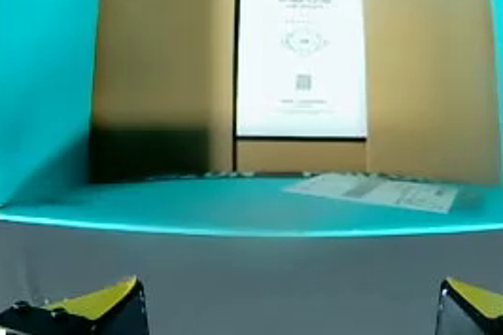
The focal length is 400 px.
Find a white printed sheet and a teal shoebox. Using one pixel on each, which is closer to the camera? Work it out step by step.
White printed sheet: pixel (301, 48), depth ≈ 34.7 cm
Teal shoebox: pixel (36, 21), depth ≈ 23.8 cm
Depths: 23.8 < 34.7
Closer to the camera: teal shoebox
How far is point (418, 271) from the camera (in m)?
0.35
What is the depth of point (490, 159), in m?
0.35
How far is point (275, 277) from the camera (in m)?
0.35
